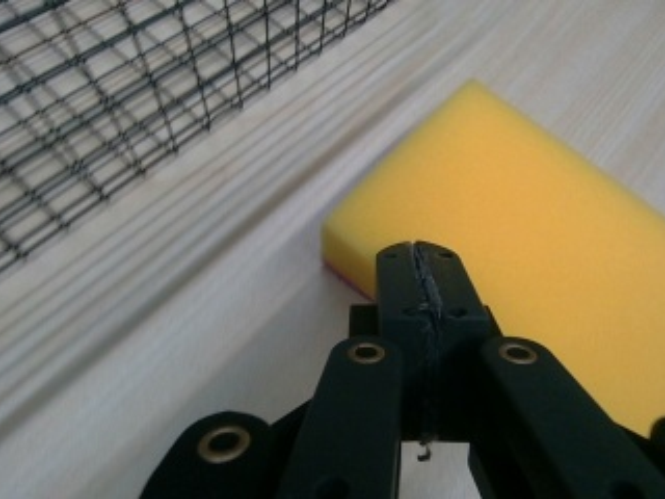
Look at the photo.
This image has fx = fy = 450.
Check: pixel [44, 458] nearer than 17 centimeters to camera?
Yep.
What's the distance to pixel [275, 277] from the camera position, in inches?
5.5 inches.
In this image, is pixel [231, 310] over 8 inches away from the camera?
Nope.
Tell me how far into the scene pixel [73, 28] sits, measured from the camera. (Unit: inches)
6.7 inches.
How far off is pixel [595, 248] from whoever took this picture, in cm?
13.2 centimeters.
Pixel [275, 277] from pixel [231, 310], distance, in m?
0.016 meters.
